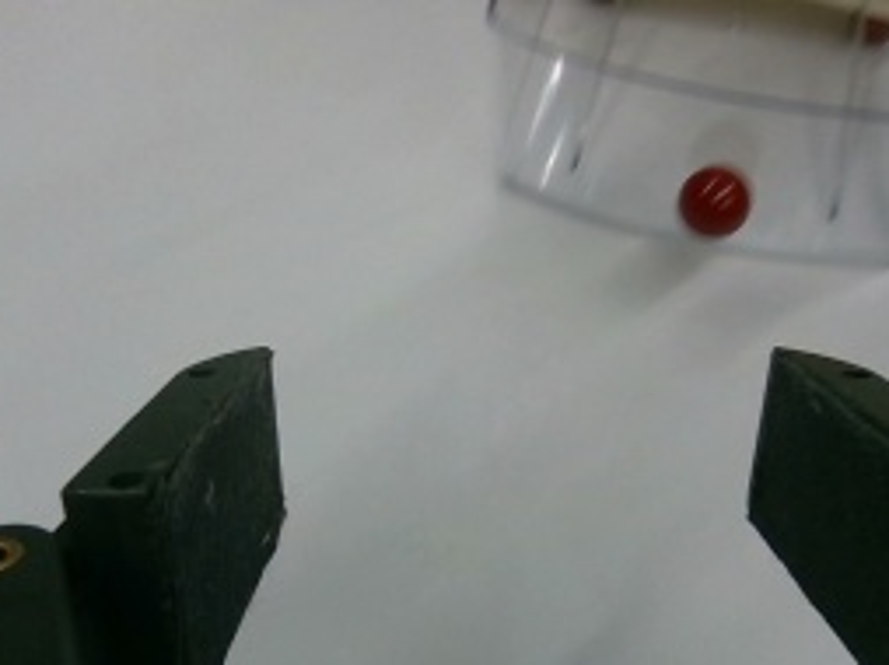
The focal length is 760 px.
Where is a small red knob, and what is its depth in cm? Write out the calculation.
Position in the image: (715, 197)
Endpoints: (680, 201), (750, 201)
Apparent span = 750 - 680 = 70 px
Actual span ≈ 1.6 cm
Depth = focal length · actual span / apparent span = 760 · 1.6 / 70 = 17.4 cm
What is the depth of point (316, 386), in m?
0.194
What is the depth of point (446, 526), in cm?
17.5
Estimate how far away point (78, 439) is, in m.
0.188
